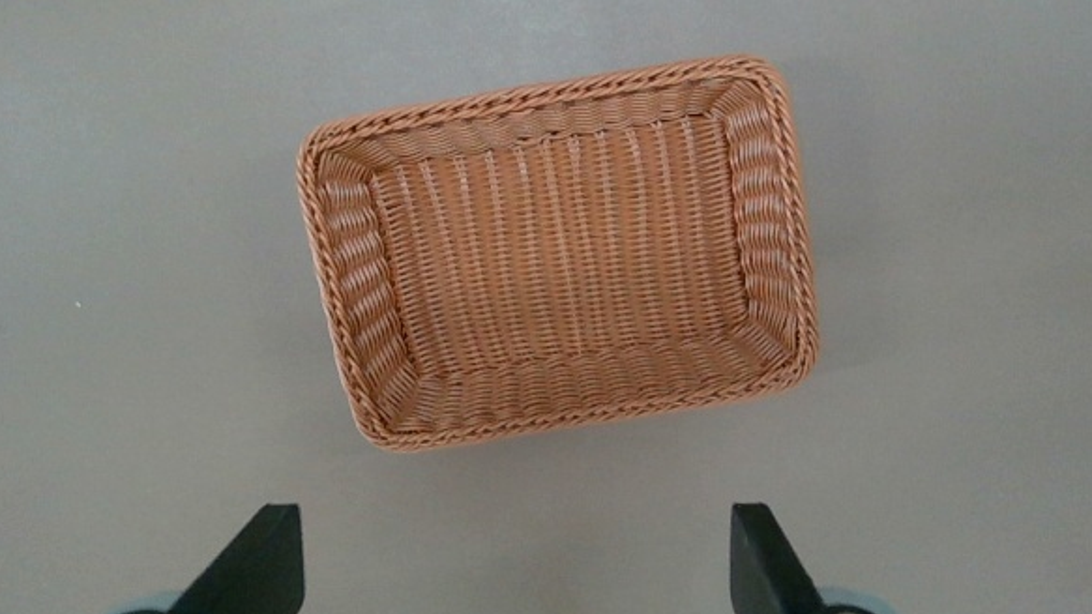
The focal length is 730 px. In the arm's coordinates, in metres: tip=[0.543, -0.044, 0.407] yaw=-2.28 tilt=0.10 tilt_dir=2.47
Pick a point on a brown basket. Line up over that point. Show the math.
Brown basket: pixel (577, 251)
Where the gripper would land: (548, 228)
Error right in the image: about 0.023 m
Error up in the image: about -0.019 m
Image right, in the arm's axes = (cos(yaw), sin(yaw)) = (cos(-2.28), sin(-2.28)) = (-0.651, -0.759)
Image up, in the arm's axes = (-sin(yaw), cos(yaw)) = (0.759, -0.651)
Move = error right * image right + error up * image up = 0.023 * (-0.651, -0.759) + (-0.019) * (0.759, -0.651) = (-0.029, -0.005) m
Target = tip + move = (0.543, -0.044) + (-0.029, -0.005) = (0.514, -0.049) m
Length of the move = sqrt((-0.029)^2 + (-0.005)^2) = 0.029 m
Lined up already (within 0.02 m)? 0.029 >= 0.02, so no
